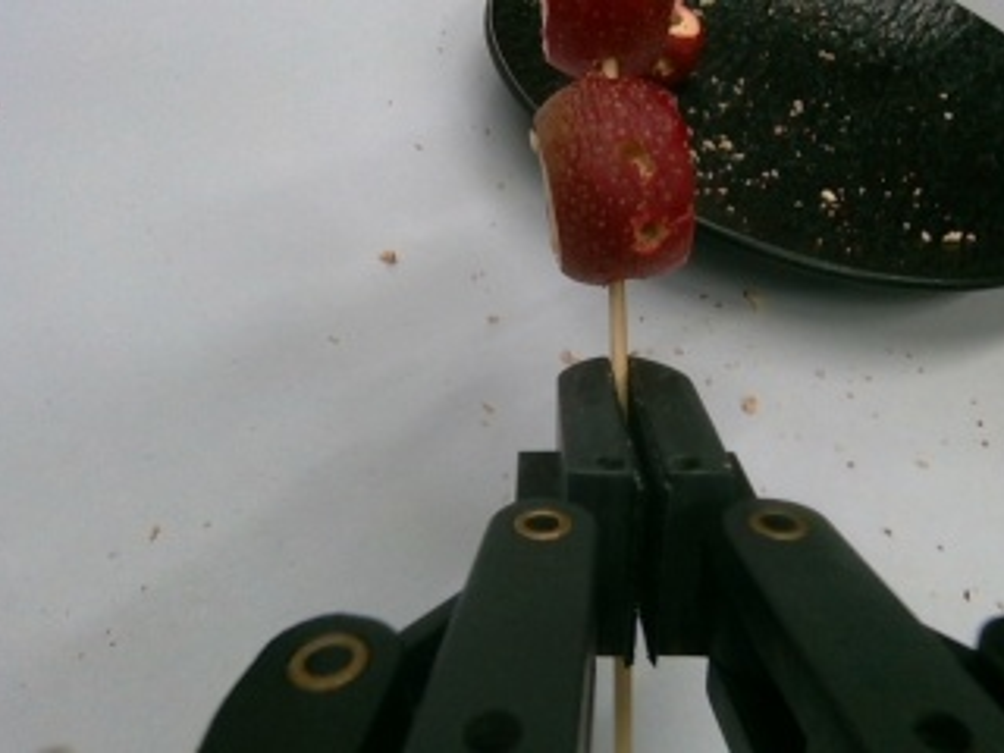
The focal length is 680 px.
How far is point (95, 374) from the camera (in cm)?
14.3
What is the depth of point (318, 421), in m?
0.145
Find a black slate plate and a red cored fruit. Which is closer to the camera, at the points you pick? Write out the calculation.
Black slate plate: at (908, 164), depth ≈ 22.2 cm
Red cored fruit: at (607, 127), depth ≈ 7.7 cm
Compare the depths: 7.7 < 22.2
Answer: red cored fruit
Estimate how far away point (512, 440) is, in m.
0.149
